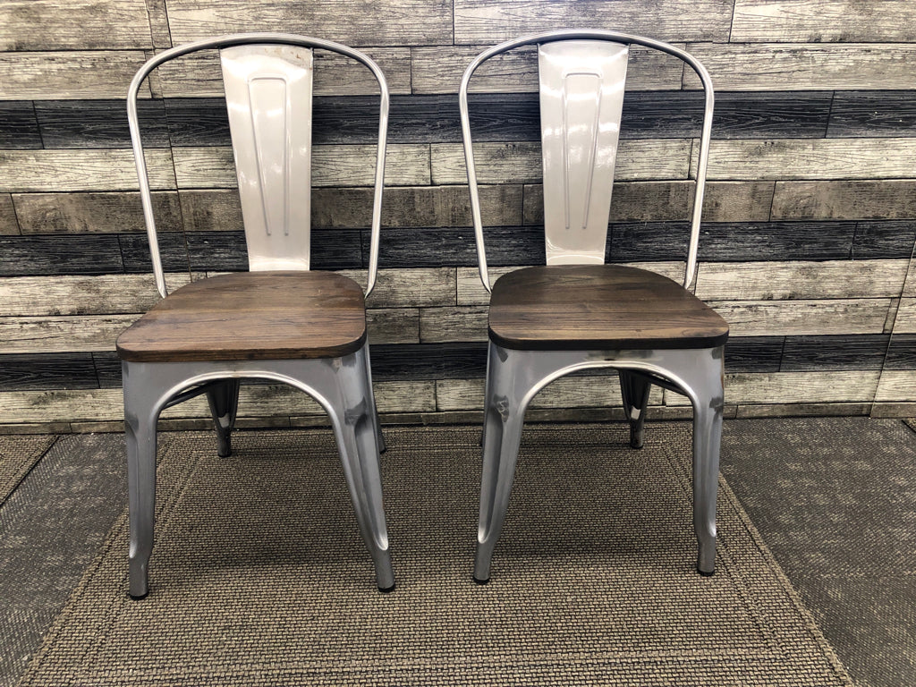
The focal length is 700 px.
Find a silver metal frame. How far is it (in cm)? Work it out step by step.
Pixel: (227, 377)
Edge pixels: (145, 592), (255, 33)
Apparent size = sqrt((255 - 145)^2 + (592 - 33)^2) = 570 px
Real size ≈ 81.0 cm
Depth = focal length * real size / apparent size = 700 * 81.0 / 570 = 99.5 cm
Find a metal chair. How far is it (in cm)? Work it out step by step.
Pixel: (259, 299)
Edge pixels: (140, 597), (268, 33)
Apparent size = sqrt((268 - 140)^2 + (597 - 33)^2) = 578 px
Real size ≈ 86.2 cm
Depth = focal length * real size / apparent size = 700 * 86.2 / 578 = 104.4 cm
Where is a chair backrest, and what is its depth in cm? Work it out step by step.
Pixel: (267, 143)
Edge pixels: (252, 35), (284, 269)
Apparent size = sqrt((284 - 252)^2 + (269 - 35)^2) = 236 px
Real size ≈ 40.2 cm
Depth = focal length * real size / apparent size = 700 * 40.2 / 236 = 119.2 cm
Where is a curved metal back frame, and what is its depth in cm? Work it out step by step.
Pixel: (237, 42)
Edge pixels: (131, 134), (387, 126)
Apparent size = sqrt((387 - 131)^2 + (134 - 126)^2) = 256 px
Real size ≈ 42.2 cm
Depth = focal length * real size / apparent size = 700 * 42.2 / 256 = 115.4 cm
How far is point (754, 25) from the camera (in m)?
1.26
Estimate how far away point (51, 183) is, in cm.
132.9
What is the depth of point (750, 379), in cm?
153.2
